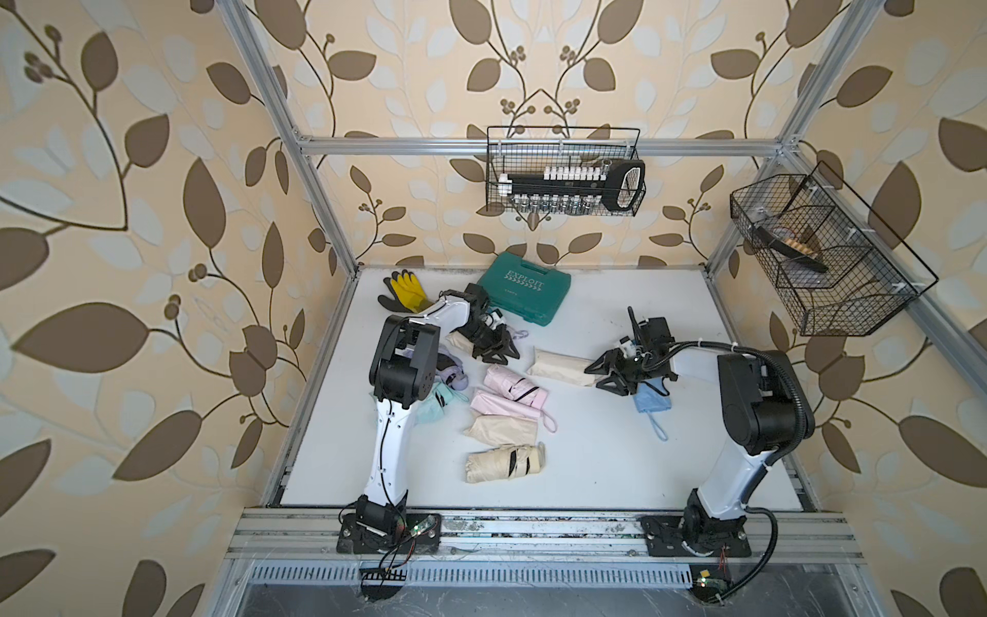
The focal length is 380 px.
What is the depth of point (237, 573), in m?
0.718
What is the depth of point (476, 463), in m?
0.802
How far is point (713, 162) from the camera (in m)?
0.986
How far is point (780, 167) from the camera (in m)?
0.940
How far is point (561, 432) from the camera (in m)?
0.899
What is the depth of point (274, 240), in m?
0.880
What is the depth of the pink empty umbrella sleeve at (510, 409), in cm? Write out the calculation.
Edges: (470, 399), (551, 419)
Real span ~ 20.1 cm
Span in pixels = sqrt((551 - 470)**2 + (419 - 399)**2) = 83 px
Distance = focal length * real span / span in pixels = 380 * 20.1 / 83 = 92.0 cm
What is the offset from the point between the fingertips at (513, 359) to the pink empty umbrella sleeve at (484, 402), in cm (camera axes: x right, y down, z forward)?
-7.0, 8.8, -9.6
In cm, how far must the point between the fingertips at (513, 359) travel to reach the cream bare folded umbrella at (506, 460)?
27.1
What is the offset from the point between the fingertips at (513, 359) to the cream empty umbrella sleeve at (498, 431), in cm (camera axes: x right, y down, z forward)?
-3.6, 14.7, -13.2
